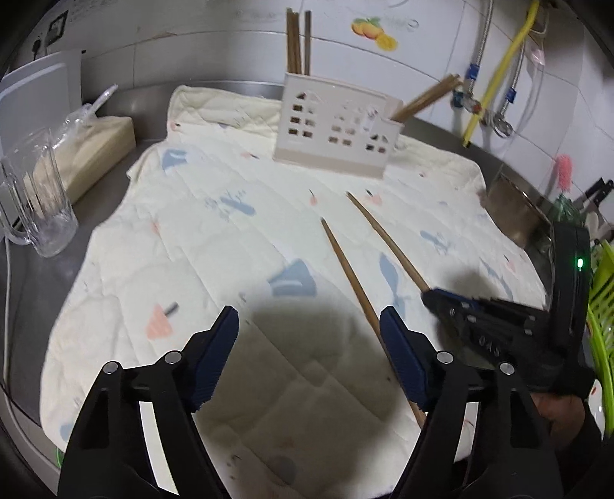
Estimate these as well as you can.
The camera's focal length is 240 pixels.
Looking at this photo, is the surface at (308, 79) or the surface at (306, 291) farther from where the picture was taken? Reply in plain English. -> Checking the surface at (308, 79) against the surface at (306, 291), the farther from the camera turns out to be the surface at (308, 79).
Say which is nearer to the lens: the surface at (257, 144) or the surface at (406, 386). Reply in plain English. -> For the surface at (257, 144) versus the surface at (406, 386), closer to the camera is the surface at (406, 386).
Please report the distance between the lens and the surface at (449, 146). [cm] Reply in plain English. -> The depth at the surface at (449, 146) is 45.9 cm.
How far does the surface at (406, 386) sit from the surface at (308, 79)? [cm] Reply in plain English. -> The segment joining the surface at (308, 79) and the surface at (406, 386) has a length of 34.1 cm.
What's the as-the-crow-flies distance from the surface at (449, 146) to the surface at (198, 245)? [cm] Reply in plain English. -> Going straight from the surface at (449, 146) to the surface at (198, 245) covers 56.5 cm.
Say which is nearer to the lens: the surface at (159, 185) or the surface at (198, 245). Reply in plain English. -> In this photo, of the surface at (159, 185) and the surface at (198, 245), the one closer to the camera is the surface at (198, 245).
